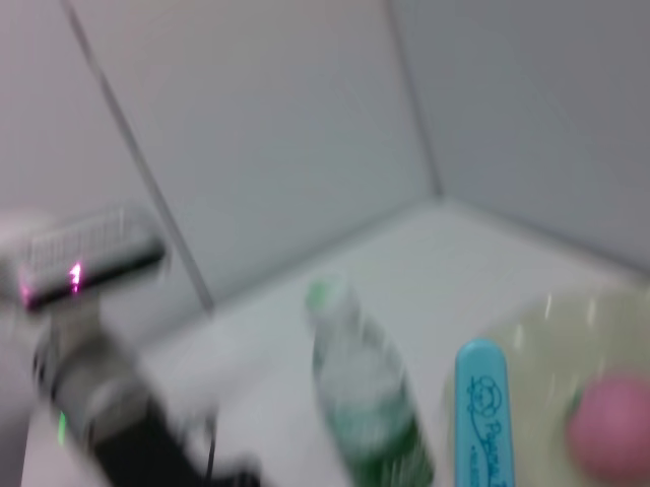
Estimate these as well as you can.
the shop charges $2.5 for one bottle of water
Which lies at the greater depth: the bottle located at [366, 397] or pixel [41, 27]?
Answer: pixel [41, 27]
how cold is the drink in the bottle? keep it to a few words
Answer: can't tell from a photo
Does pixel [556, 87] appear deeper in the image than pixel [400, 156]? Answer yes or no.
Answer: no
How long would a straight line from the bottle located at [366, 397] to pixel [303, 288] be in cm? Just the number.
Answer: 43.3
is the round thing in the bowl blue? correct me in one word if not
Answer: pink
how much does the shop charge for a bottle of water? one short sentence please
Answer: the shop charges $2.5 for one bottle.
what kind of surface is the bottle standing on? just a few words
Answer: a plain white surface
